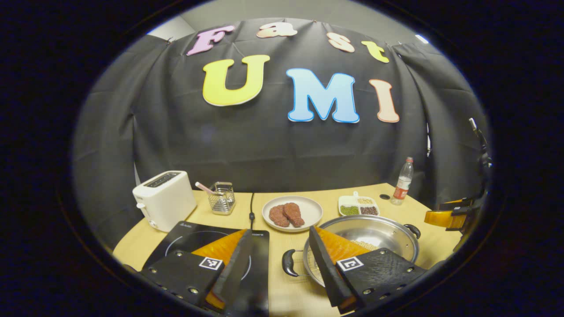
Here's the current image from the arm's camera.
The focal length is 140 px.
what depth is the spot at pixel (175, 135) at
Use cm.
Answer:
about 55.6 cm
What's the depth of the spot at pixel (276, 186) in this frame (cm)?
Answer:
about 67.0 cm
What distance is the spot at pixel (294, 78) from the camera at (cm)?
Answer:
about 54.4 cm
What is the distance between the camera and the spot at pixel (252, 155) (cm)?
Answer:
about 62.3 cm
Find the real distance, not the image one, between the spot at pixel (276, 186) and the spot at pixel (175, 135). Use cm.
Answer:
about 59.9 cm
